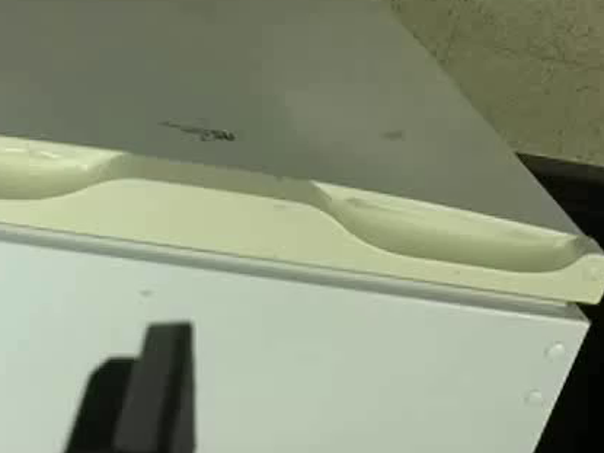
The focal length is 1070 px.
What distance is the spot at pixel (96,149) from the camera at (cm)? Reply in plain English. It's 53.9 cm away.
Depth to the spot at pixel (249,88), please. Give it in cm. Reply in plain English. Somewhere near 67.0 cm.
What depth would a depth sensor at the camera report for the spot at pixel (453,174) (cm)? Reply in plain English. That's 61.7 cm.
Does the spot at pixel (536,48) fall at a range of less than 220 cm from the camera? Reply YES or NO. YES.
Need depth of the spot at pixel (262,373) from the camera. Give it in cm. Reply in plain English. Somewhere near 58.9 cm.
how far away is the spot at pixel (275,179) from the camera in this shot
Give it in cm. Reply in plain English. Depth: 55.3 cm.
